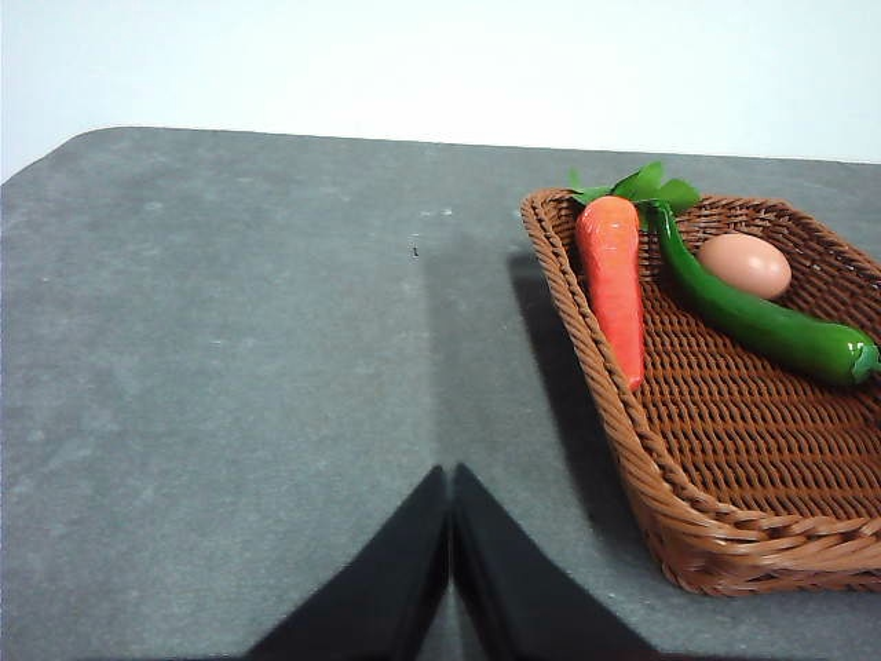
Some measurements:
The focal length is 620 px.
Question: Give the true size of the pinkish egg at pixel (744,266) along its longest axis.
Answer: 0.057 meters.

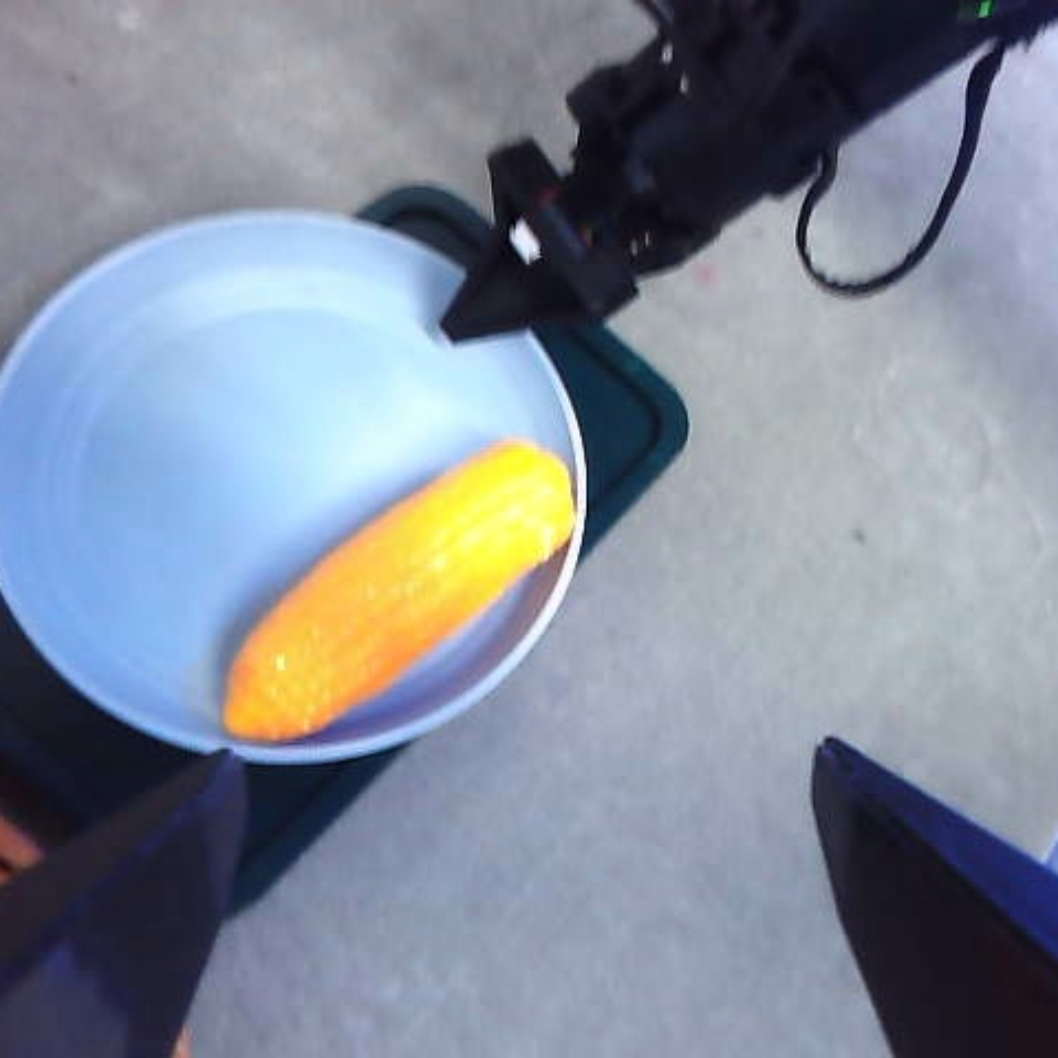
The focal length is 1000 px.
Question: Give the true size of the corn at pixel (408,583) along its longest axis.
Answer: 0.139 meters.

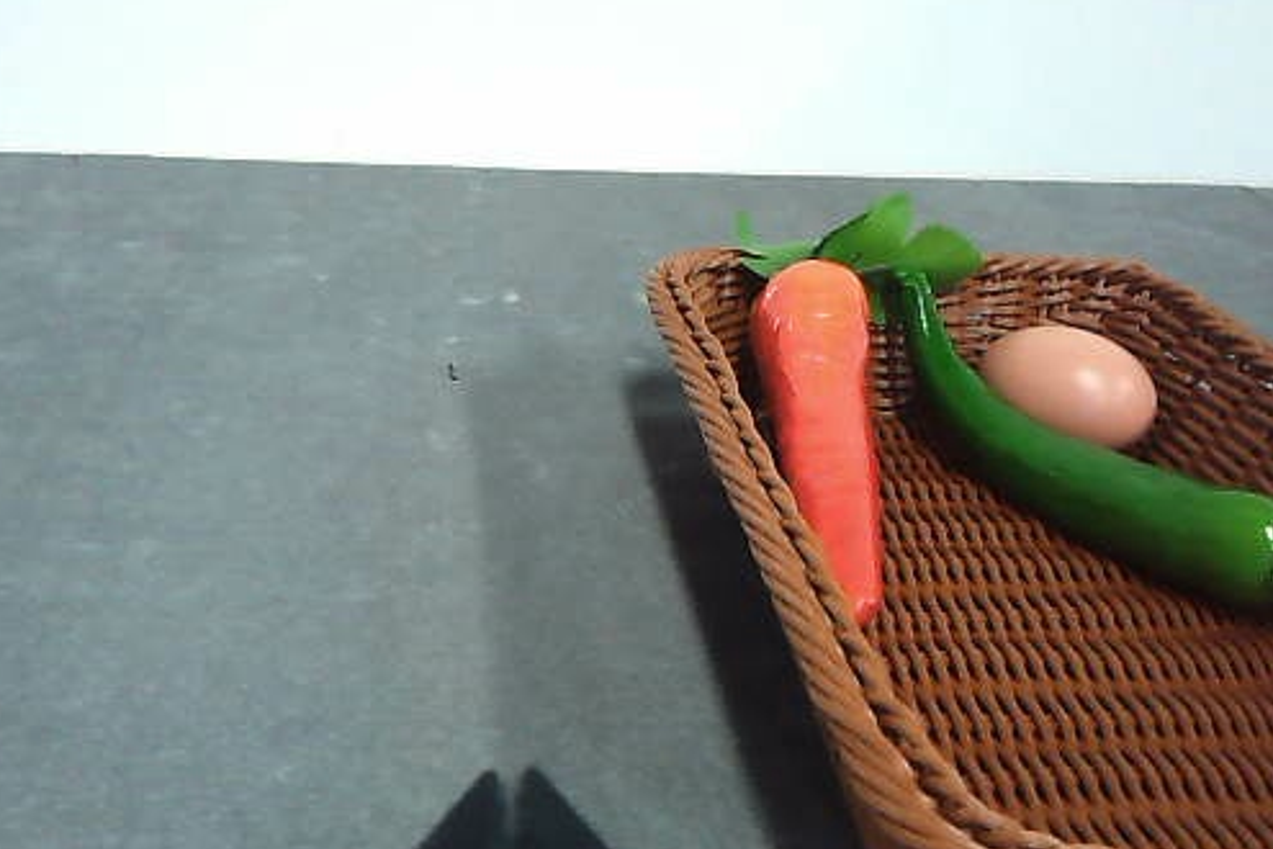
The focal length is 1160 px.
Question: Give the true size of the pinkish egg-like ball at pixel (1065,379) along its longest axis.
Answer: 0.058 meters.

